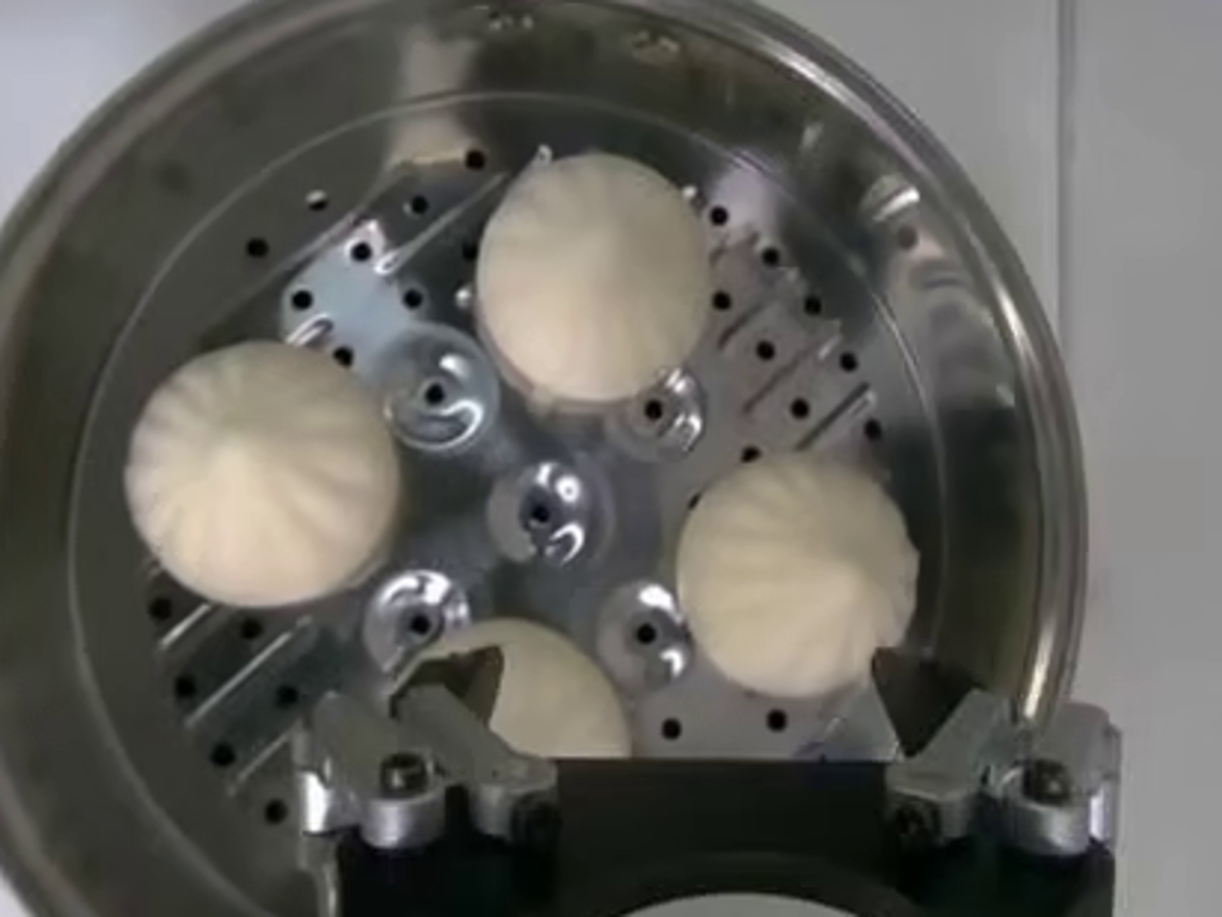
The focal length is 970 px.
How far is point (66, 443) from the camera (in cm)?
28.8
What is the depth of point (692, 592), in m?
0.296
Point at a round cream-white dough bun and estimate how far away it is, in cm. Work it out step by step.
Location: (262, 455)
Endpoints: (133, 507), (389, 443)
Size in pixels = √((389 - 133)² + (507 - 443)²) = 264 px
Actual size ≈ 7.1 cm
Depth = focal length · actual size / size in pixels = 970 · 7.1 / 264 = 26.1 cm
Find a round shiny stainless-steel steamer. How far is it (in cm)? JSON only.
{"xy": [262, 203], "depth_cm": 31.7}
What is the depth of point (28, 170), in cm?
45.0
